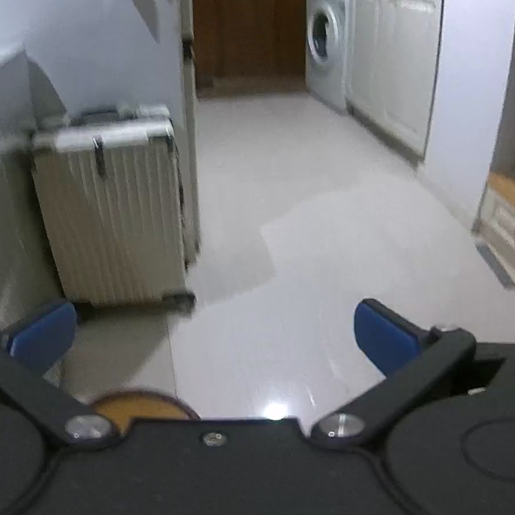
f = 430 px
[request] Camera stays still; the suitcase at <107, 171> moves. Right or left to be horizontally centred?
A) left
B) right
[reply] B
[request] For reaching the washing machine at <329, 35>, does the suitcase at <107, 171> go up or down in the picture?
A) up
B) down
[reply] A
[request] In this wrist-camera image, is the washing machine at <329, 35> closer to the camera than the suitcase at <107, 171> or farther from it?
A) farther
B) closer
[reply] A
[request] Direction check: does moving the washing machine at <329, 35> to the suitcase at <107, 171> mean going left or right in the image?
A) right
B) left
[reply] B
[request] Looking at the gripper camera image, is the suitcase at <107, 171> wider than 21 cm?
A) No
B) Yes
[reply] B
